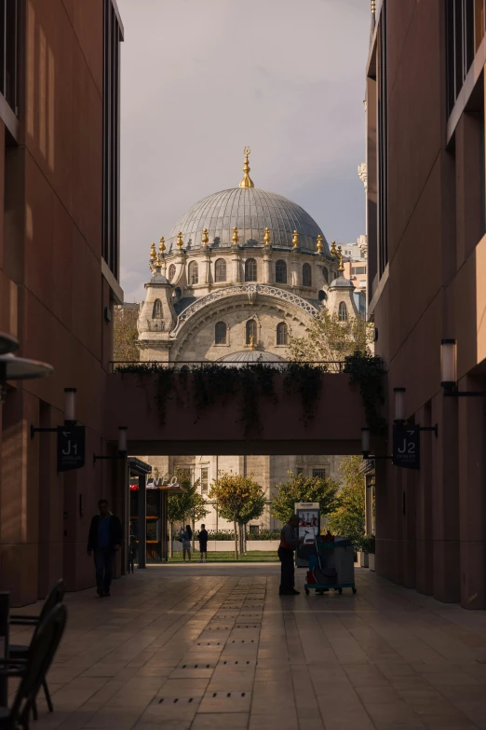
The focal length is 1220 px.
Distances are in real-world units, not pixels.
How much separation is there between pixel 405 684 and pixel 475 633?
406 centimetres

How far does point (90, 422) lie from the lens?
24.7 metres

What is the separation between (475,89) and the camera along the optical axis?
1585cm

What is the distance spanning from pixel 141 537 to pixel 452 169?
20.8m

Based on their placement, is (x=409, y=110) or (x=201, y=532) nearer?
(x=409, y=110)

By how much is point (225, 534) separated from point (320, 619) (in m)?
61.5

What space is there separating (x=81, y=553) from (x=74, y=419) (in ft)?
13.0

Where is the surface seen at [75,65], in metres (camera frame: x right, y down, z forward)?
(-3.20, -5.72, 23.31)

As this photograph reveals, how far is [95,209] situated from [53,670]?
16667 mm

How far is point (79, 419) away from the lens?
2302cm

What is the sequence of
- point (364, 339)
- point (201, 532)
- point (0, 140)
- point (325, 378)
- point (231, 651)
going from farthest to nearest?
point (364, 339) → point (201, 532) → point (325, 378) → point (0, 140) → point (231, 651)

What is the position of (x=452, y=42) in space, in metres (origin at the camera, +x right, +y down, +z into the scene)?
(3.12, -4.80, 18.16)

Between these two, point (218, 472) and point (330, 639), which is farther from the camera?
point (218, 472)

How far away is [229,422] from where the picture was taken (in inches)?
1075

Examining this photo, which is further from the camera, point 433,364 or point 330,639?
point 433,364

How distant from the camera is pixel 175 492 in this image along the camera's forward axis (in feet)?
160

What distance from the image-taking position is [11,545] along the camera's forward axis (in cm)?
1762

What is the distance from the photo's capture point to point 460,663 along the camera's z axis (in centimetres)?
1052

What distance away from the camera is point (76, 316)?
2294 cm

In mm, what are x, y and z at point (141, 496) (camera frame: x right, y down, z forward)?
(-2970, 3859, 35812)

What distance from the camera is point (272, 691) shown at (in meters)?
9.07

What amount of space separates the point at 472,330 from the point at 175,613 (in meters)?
5.58

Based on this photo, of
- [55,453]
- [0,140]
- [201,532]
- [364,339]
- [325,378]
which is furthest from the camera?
[364,339]
